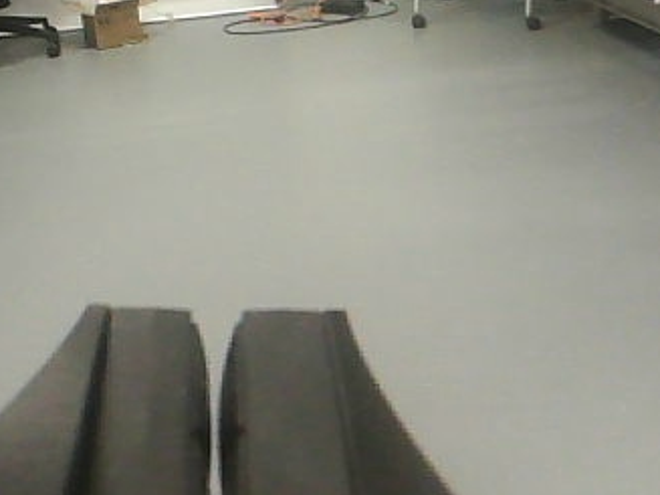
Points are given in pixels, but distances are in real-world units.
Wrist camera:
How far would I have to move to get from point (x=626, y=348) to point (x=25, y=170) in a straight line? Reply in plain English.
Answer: Going straight from point (x=626, y=348) to point (x=25, y=170) covers 174 centimeters.
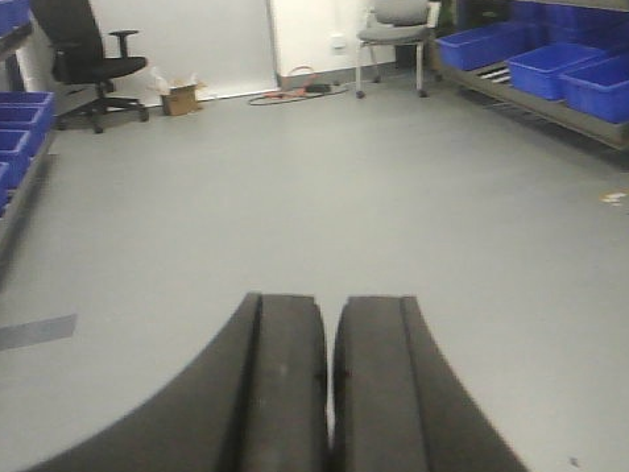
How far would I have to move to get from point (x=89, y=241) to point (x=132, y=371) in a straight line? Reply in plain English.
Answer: Going straight from point (x=89, y=241) to point (x=132, y=371) covers 99 centimeters.
